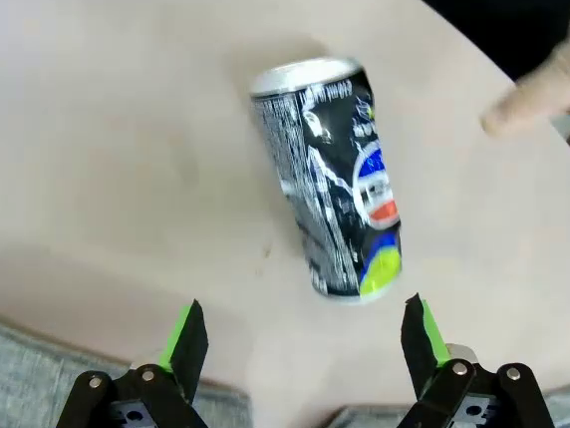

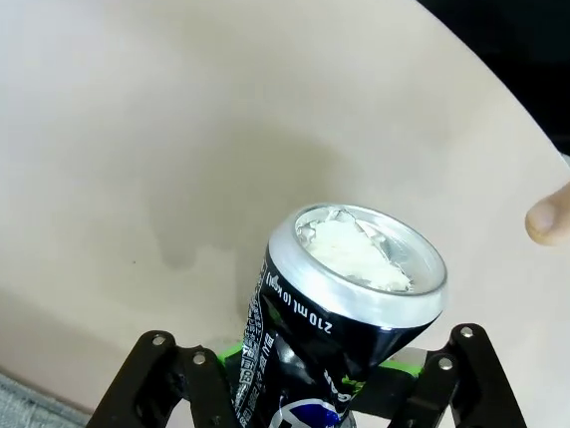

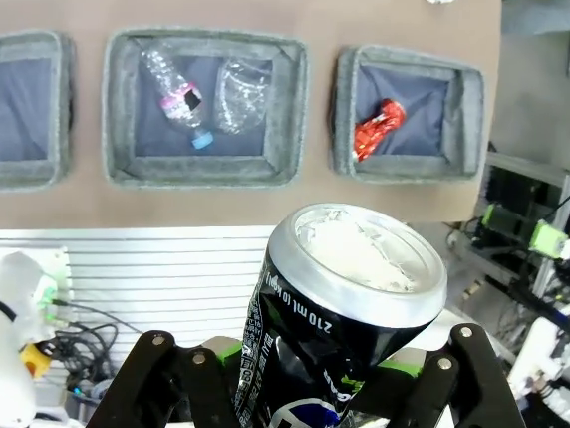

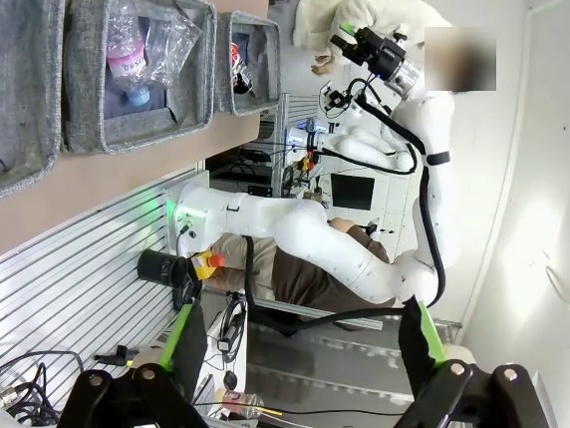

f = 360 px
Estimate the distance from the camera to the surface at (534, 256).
Close to 241.9cm.

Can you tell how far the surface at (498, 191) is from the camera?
Somewhere near 330.3cm.

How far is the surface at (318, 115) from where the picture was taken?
266.3cm or so.

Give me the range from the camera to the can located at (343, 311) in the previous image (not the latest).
That's 7.8cm.

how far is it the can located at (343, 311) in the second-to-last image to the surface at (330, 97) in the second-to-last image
About 56.4cm, straight-line.

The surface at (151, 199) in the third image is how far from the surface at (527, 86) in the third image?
Roughly 222.6cm.

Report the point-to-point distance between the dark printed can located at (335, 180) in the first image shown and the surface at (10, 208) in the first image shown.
roughly 17.5cm

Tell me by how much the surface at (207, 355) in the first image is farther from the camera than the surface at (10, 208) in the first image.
The surface at (207, 355) in the first image sits 6.5cm further back.

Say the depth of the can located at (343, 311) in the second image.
Around 8.0cm.

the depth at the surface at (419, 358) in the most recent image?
Maybe 11.0cm.

